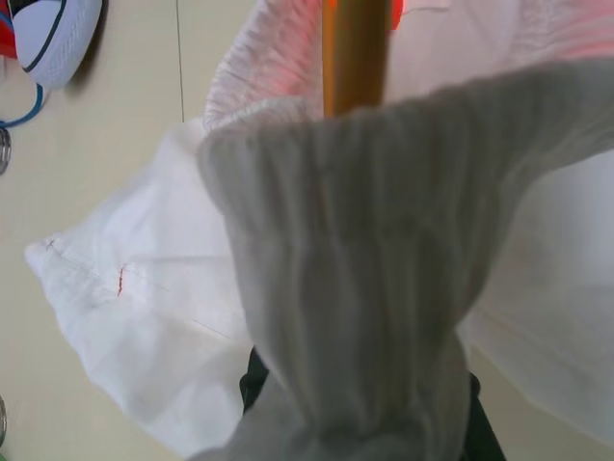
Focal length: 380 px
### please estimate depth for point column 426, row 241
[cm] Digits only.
6.8

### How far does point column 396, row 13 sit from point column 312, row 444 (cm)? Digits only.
14.7

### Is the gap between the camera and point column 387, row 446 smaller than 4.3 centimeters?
no

